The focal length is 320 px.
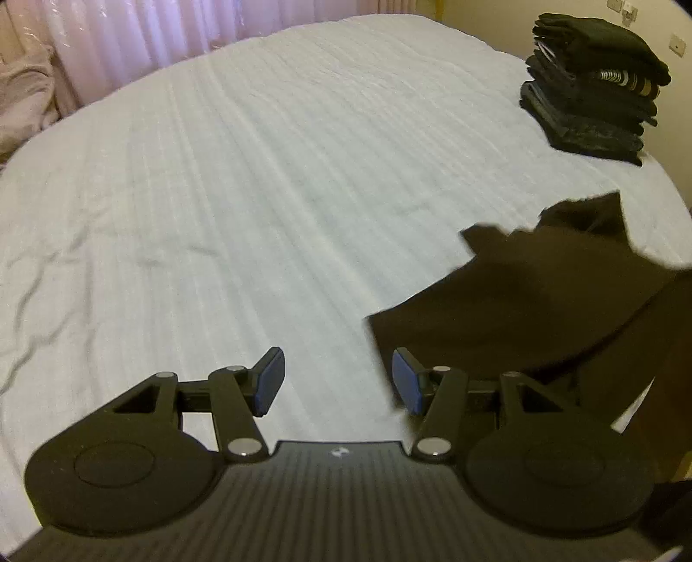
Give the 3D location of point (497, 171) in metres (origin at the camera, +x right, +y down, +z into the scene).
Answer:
(0.248, -0.198, 0.472)

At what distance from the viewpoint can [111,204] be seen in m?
0.437

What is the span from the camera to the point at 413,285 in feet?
1.157

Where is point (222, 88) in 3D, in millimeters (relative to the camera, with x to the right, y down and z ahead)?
(-305, -496, 642)

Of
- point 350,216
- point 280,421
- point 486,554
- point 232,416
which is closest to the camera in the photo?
point 486,554

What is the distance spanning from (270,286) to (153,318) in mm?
146

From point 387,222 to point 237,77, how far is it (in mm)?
629

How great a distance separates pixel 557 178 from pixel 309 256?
1.541 feet

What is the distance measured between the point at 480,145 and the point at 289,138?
338mm

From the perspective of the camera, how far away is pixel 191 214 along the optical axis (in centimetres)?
41.8

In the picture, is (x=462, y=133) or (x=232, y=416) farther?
(x=462, y=133)

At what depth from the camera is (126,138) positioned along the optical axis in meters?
0.555

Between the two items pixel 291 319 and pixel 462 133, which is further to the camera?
pixel 462 133

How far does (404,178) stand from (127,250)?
415mm

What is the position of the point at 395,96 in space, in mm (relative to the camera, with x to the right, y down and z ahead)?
(103, -413, 598)

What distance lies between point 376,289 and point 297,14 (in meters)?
1.371

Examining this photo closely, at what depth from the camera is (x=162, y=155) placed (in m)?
0.504

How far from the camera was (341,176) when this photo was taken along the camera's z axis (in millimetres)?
453

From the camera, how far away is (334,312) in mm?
335

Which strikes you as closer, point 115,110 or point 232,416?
point 232,416

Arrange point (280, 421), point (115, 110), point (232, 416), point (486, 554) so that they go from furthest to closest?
point (115, 110)
point (280, 421)
point (232, 416)
point (486, 554)

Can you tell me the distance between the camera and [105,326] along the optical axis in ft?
1.053

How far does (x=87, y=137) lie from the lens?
58.9 centimetres
